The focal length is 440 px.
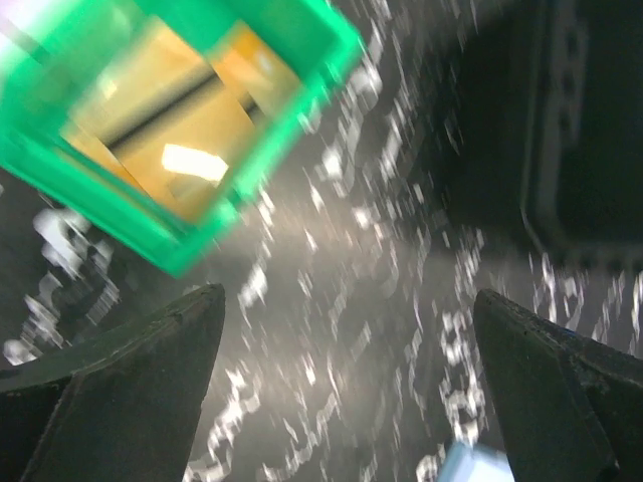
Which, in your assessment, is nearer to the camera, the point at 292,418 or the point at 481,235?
the point at 292,418

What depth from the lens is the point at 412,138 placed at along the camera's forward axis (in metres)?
0.364

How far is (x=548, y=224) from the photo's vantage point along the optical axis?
0.261 metres

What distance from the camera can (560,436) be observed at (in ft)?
0.276

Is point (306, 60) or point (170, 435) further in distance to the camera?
point (306, 60)

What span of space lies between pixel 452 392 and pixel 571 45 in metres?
0.292

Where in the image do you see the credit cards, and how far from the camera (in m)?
(177, 131), 0.301 m

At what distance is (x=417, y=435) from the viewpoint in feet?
1.231

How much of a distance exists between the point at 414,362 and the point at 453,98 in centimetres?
23.3

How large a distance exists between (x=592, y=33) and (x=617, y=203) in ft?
0.343

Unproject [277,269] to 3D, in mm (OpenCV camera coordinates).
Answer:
(-32, 22, 331)

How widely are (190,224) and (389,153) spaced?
0.547ft

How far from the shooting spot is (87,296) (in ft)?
0.954

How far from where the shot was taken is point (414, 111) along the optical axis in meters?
0.364

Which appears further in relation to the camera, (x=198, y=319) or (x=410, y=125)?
(x=410, y=125)

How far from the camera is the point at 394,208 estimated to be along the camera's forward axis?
0.361 m

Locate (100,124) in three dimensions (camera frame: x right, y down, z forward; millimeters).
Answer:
(-140, -75, 288)

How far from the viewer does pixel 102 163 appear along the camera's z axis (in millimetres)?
285
